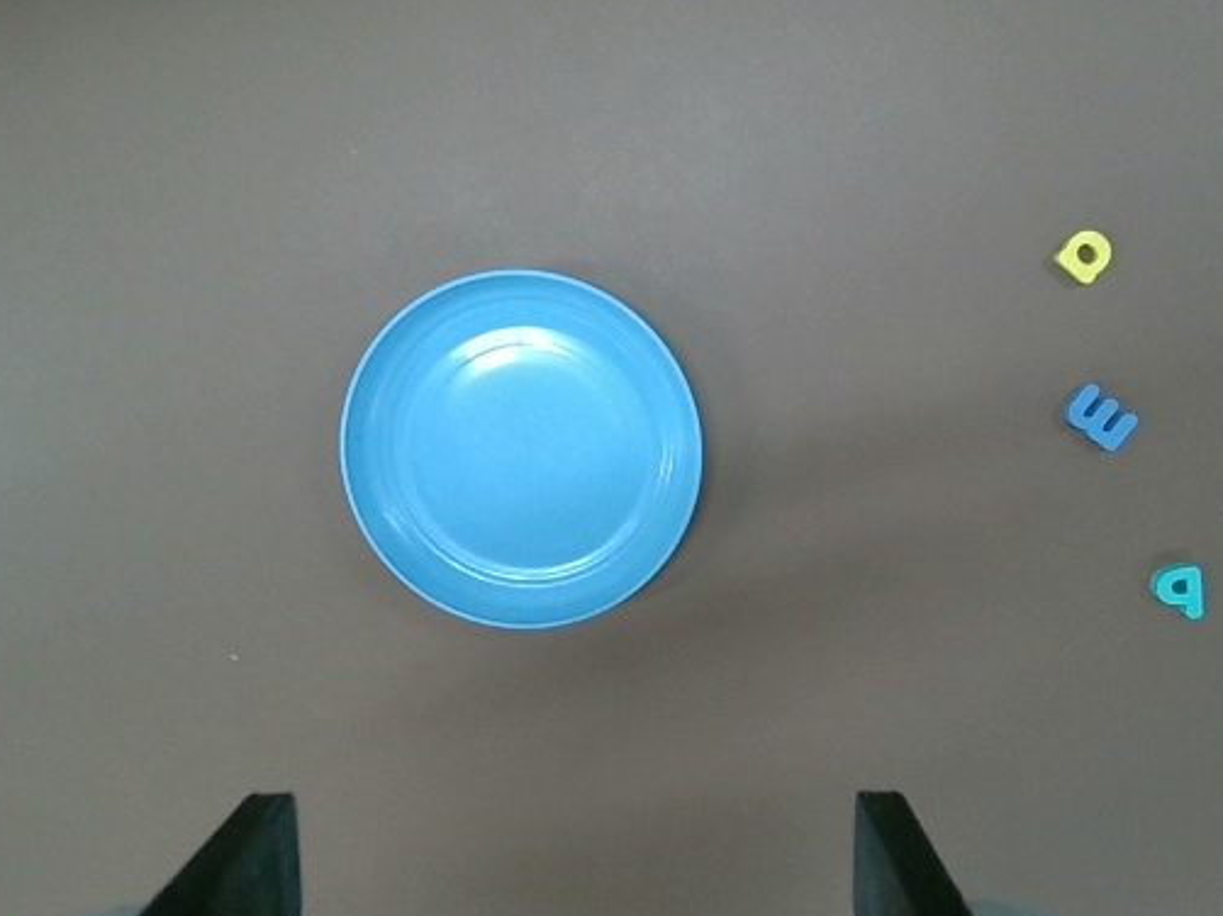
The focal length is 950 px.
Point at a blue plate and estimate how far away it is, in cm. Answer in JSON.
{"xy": [520, 439], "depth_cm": 53.0}
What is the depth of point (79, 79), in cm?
51.3
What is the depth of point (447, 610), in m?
0.543
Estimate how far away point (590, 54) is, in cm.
50.3
